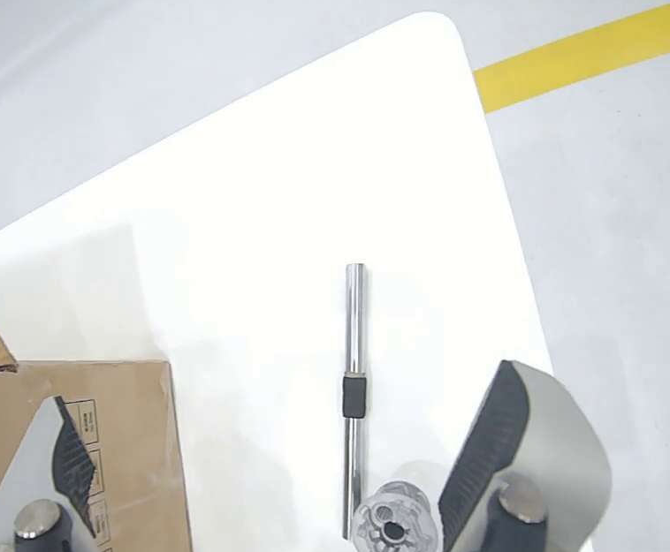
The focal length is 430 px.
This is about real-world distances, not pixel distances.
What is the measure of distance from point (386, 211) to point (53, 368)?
0.274 meters

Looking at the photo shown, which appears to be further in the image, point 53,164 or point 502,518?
point 53,164

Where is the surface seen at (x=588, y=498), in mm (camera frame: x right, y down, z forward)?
(47, 41, 76)

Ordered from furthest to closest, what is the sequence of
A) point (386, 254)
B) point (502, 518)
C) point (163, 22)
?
point (163, 22)
point (386, 254)
point (502, 518)

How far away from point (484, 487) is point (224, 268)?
34.2cm

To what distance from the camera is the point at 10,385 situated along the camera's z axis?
22.9 centimetres

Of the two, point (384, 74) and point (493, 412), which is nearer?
point (493, 412)

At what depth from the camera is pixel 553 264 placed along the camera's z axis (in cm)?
91.8

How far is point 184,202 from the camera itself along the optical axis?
412mm

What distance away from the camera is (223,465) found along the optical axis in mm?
370

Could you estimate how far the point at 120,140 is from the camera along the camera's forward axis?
49.95 inches

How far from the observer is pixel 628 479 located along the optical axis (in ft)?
2.644

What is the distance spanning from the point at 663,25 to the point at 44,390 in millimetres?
1237

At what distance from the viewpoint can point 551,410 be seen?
0.086 m

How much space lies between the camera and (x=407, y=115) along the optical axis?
0.368 meters

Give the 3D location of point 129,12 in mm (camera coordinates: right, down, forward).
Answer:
(-619, -792, 1324)

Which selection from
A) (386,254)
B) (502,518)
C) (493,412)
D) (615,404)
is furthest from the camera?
(615,404)

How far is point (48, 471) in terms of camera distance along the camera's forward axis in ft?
0.263

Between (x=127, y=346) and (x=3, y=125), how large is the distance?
58.77 inches

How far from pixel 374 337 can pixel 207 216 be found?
19.2 centimetres

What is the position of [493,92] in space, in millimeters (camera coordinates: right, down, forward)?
(339, -389, 1010)

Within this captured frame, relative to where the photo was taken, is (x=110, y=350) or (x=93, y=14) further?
(x=93, y=14)

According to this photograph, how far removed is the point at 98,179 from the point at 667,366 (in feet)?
3.283
